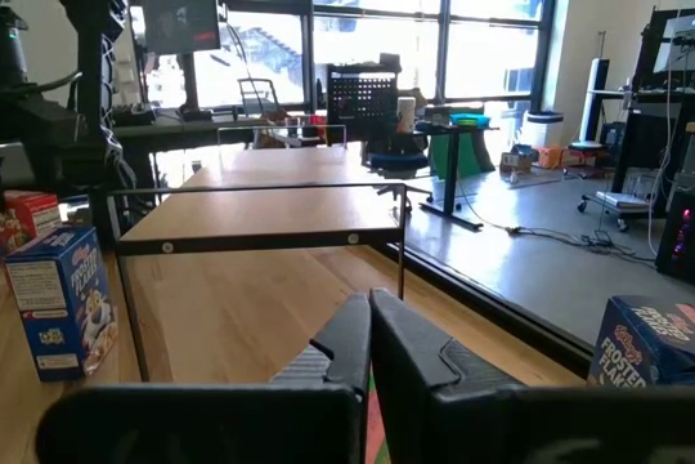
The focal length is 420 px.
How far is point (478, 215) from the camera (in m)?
3.395
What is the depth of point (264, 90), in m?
3.535
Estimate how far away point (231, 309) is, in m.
0.480
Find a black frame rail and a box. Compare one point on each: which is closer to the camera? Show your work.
Black frame rail: at (352, 237), depth ≈ 29.2 cm
Box: at (57, 272), depth ≈ 33.3 cm
Comparison: 29.2 < 33.3
Answer: black frame rail
